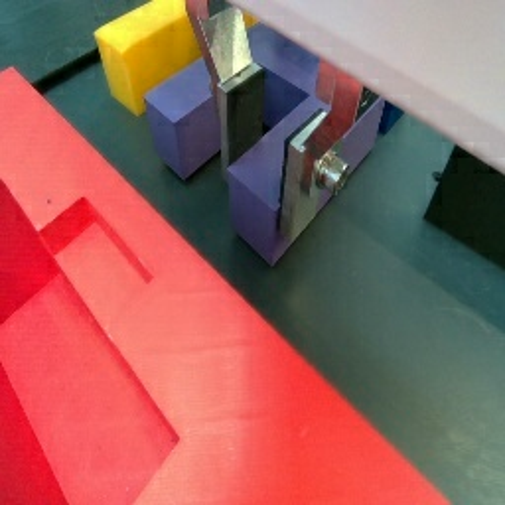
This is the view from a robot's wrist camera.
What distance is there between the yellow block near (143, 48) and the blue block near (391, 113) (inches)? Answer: 6.7 inches
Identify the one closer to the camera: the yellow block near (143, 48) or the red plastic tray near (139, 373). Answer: the red plastic tray
